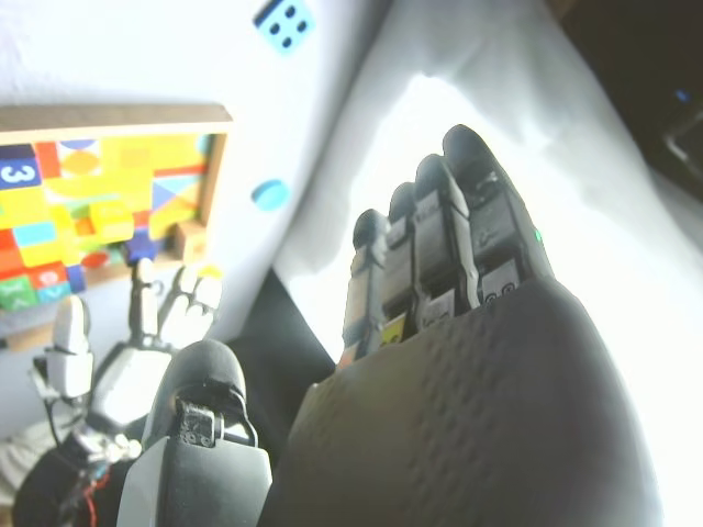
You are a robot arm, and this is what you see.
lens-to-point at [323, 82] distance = 0.385 meters
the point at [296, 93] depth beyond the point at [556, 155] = 0.089 meters
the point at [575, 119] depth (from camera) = 0.281 meters
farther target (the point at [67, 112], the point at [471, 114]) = the point at [471, 114]
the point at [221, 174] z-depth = 0.366 meters
